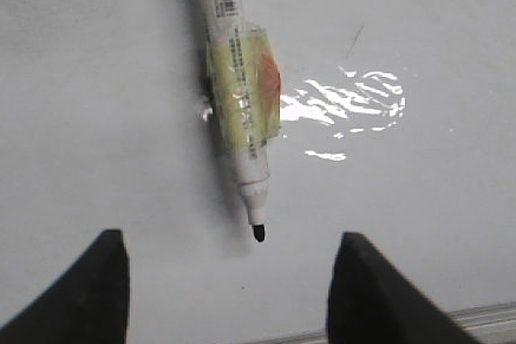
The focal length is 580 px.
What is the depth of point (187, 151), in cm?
24.4
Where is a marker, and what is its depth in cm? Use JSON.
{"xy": [241, 64], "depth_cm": 21.3}
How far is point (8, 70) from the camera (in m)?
0.233
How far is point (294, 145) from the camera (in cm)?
24.8
